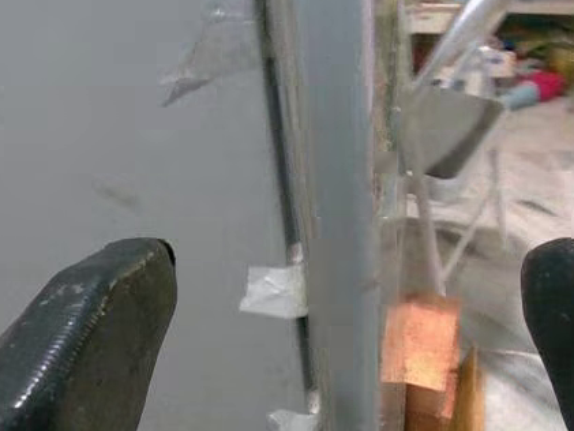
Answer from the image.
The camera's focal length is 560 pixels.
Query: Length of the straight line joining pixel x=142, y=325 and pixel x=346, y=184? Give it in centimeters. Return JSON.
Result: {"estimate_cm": 17.9}
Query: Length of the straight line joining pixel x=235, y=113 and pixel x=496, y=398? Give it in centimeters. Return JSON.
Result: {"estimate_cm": 94.1}
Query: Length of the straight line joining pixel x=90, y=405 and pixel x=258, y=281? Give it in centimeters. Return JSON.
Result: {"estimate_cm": 23.5}
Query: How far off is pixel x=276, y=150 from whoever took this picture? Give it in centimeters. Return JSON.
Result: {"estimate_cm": 25.4}
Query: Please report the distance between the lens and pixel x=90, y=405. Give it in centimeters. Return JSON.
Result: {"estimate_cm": 6.7}
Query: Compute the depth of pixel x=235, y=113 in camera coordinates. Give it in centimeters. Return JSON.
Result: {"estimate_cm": 24.8}
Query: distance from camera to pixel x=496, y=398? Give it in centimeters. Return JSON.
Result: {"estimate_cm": 100.2}
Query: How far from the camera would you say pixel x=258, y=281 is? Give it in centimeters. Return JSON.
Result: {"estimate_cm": 30.2}
